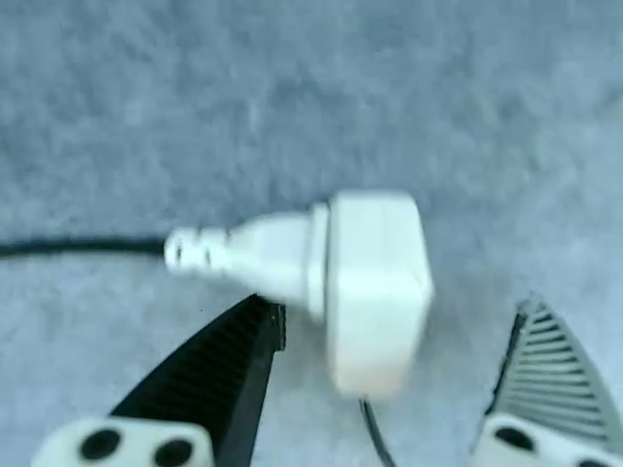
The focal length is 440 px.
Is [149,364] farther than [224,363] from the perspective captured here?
Yes

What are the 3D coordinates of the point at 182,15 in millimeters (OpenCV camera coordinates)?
(-24, -42, 84)

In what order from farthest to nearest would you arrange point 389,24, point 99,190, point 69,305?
point 69,305 → point 99,190 → point 389,24

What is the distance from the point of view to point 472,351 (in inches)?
6.00

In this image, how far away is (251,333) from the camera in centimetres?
11.0

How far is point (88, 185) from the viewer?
0.108 meters

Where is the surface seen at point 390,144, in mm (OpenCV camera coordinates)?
(18, -21, 102)

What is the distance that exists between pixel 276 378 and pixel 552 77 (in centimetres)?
12.6

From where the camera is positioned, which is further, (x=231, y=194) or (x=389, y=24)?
(x=231, y=194)

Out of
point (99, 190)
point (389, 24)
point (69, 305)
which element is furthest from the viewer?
point (69, 305)

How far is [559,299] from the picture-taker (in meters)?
0.136

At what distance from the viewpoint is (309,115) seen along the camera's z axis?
97 millimetres

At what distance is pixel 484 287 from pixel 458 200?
3.5cm

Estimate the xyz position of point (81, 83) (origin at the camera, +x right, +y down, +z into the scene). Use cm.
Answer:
(-4.8, -3.2, 9.2)

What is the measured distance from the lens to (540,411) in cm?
8.2

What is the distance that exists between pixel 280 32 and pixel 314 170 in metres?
0.032

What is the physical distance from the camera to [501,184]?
4.31 inches

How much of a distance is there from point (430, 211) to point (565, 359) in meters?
0.045

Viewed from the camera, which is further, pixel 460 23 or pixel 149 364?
pixel 149 364

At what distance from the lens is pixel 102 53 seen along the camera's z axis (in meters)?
0.088

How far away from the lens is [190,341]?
10.2cm

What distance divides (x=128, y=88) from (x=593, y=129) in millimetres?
103

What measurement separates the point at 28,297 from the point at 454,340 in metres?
0.135
